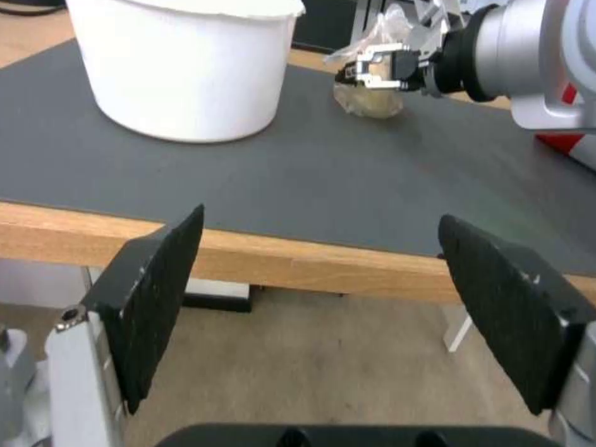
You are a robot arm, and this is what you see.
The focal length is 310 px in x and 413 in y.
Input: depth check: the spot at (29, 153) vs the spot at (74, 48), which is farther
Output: The spot at (74, 48)
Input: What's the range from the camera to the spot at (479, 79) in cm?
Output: 29.2cm
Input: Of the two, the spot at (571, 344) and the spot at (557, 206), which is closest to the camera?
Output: The spot at (571, 344)
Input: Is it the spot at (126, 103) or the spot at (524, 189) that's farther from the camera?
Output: The spot at (524, 189)
